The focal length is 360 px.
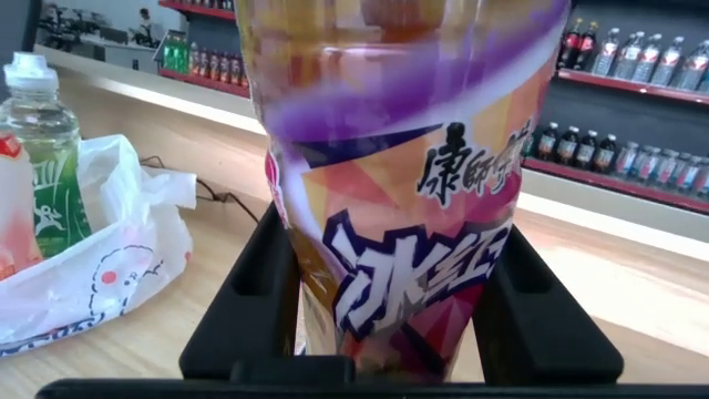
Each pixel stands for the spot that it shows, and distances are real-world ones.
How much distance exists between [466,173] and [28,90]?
0.447 meters

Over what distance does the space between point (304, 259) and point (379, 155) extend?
35 millimetres

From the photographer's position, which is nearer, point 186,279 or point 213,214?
point 186,279

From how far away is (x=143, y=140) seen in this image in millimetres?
702

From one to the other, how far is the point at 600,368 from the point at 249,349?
64 mm

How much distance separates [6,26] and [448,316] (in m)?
0.753

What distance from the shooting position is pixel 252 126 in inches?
19.04

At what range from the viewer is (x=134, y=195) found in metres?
0.393

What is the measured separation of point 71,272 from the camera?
32.0 centimetres

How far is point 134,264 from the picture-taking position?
1.151 feet

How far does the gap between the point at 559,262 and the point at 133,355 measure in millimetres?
514

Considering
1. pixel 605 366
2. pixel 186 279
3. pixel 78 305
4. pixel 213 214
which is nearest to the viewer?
pixel 605 366

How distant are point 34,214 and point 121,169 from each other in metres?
0.104

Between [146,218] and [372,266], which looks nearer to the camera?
[372,266]

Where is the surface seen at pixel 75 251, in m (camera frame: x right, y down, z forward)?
(-0.253, 0.046, 0.324)

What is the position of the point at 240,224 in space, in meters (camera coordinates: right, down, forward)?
(-0.181, 0.039, 0.575)

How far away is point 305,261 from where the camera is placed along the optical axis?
0.270ft

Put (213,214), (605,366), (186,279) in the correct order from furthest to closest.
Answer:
(213,214) > (186,279) > (605,366)

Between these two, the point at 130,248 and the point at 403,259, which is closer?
the point at 403,259

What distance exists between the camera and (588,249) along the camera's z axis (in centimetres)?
47.5

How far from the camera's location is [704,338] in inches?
18.14

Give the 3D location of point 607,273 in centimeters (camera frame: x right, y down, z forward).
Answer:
(33.7, 9.7, 47.5)

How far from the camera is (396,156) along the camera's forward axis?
59mm
